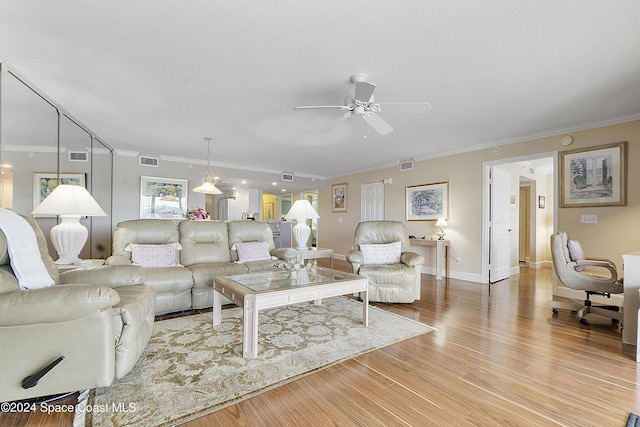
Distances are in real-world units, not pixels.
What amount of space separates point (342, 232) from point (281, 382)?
239 inches

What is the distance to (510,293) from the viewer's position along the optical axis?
4195mm

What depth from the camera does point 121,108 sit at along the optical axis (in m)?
3.35

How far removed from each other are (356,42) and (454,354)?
8.15 ft

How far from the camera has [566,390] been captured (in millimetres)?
1747

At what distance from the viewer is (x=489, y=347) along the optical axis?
2330 mm

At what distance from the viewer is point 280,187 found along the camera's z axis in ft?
28.5

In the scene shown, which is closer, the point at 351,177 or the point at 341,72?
the point at 341,72

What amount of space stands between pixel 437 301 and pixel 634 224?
2490 mm

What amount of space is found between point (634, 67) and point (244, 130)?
416cm

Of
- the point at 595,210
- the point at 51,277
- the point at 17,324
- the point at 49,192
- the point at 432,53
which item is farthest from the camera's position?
the point at 595,210

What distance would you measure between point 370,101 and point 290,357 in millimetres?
2352

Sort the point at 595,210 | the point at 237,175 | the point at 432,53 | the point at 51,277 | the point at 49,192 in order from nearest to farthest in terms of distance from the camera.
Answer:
1. the point at 51,277
2. the point at 432,53
3. the point at 49,192
4. the point at 595,210
5. the point at 237,175

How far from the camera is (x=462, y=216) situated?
516 cm

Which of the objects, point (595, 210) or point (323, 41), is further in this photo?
point (595, 210)

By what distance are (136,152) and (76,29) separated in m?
3.96

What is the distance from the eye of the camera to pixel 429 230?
5.68 meters

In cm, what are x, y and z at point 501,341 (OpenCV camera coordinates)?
(157, 111, 245)

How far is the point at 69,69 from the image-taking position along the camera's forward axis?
248 cm

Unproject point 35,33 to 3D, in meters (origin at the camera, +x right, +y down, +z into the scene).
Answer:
(-2.01, -1.27, 2.00)

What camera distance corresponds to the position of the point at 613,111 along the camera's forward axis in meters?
3.33

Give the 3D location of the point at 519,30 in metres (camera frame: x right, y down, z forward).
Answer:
(1.37, -1.26, 1.94)

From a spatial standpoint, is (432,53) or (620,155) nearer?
(432,53)
